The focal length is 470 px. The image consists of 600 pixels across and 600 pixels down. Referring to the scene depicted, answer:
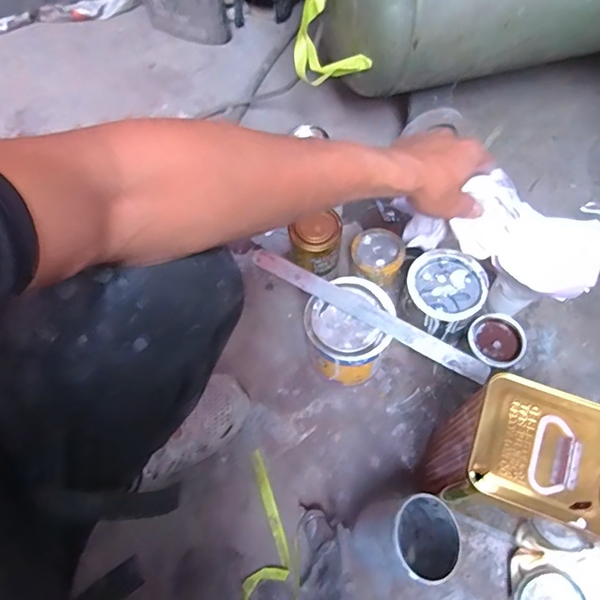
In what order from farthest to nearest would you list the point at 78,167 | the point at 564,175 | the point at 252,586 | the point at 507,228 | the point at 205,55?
the point at 205,55 → the point at 564,175 → the point at 252,586 → the point at 507,228 → the point at 78,167

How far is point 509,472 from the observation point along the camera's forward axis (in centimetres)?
37.9

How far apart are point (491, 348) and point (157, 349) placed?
1.518 feet

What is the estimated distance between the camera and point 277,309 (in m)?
0.72

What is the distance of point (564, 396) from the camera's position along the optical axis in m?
0.41

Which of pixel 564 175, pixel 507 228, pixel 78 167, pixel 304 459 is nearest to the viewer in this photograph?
pixel 78 167

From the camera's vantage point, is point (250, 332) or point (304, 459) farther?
point (250, 332)

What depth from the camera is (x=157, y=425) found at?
0.36m

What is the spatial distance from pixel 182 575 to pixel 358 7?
70.2 cm

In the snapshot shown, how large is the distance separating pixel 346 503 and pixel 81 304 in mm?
451

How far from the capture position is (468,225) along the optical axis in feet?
1.53

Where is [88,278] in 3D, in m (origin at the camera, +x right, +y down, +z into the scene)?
(-0.130, -0.013, 0.291)

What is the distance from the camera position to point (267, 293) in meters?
0.73

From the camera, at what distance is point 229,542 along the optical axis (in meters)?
0.59

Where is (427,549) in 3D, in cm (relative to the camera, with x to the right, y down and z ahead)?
(14.0, 27.4, 52.0)

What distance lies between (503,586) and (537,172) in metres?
0.63

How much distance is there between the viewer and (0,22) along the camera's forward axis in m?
1.00

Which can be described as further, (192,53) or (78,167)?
(192,53)

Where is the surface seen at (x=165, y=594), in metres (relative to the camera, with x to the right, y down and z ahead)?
(-0.161, 0.352, 0.567)

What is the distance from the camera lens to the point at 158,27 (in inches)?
38.23

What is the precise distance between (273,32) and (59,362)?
0.89 m
